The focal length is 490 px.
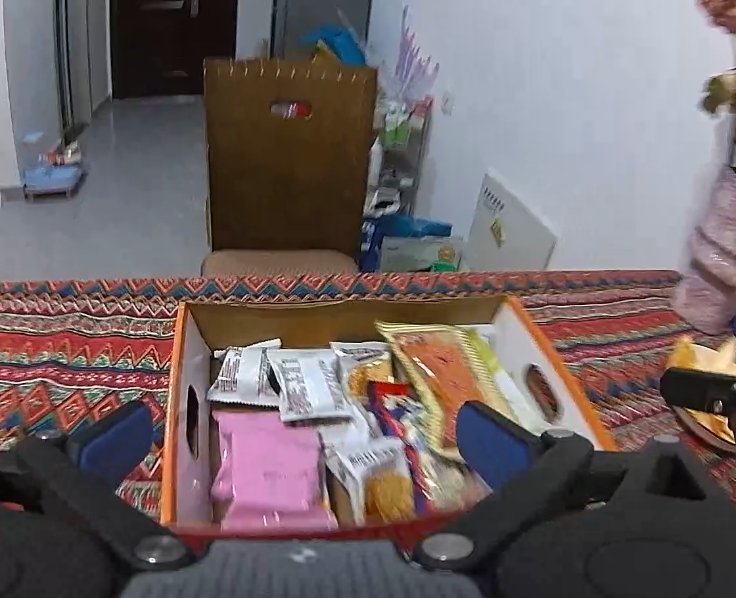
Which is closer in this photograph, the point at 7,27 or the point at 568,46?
the point at 568,46

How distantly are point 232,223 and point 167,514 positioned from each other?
0.932 m

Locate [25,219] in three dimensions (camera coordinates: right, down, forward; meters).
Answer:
(-1.704, -0.398, 2.004)

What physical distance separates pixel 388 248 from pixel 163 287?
118.0 centimetres

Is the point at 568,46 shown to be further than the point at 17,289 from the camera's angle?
Yes

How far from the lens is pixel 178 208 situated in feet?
7.504

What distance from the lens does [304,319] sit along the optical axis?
45.5 centimetres

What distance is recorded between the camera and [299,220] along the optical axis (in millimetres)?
1143

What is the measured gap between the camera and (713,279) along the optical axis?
0.594m

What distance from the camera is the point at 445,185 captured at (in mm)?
1845

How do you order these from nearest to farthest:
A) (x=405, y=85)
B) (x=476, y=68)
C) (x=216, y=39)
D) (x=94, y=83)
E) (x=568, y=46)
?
(x=568, y=46), (x=476, y=68), (x=405, y=85), (x=94, y=83), (x=216, y=39)

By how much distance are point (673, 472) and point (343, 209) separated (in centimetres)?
111.1

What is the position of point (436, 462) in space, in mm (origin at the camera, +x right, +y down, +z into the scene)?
(53, 122, 352)

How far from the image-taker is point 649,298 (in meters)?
0.686

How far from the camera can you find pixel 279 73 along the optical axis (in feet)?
3.294

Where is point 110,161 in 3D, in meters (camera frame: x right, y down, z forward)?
(-1.598, -0.862, 2.686)

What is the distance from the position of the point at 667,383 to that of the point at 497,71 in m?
1.465

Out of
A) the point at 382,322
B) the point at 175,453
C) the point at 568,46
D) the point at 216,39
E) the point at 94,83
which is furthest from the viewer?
the point at 216,39

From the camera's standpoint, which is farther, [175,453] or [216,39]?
[216,39]

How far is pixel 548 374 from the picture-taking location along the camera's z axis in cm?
42.9

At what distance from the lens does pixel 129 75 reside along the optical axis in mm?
3761

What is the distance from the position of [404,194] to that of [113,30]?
3364 millimetres

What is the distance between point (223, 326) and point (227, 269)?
2.151 ft
